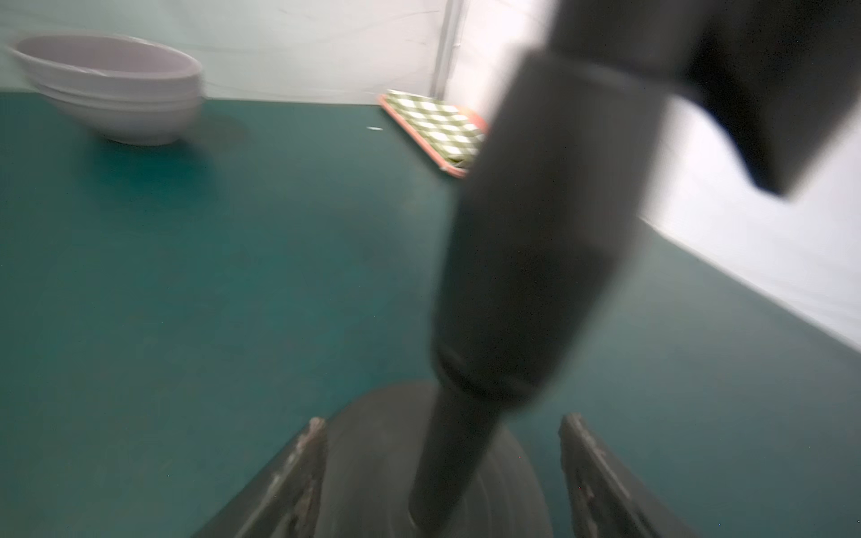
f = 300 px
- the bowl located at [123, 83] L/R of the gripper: Left
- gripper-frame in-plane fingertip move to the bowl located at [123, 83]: Left 26 cm, up 10 cm
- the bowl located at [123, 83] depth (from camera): 24 cm
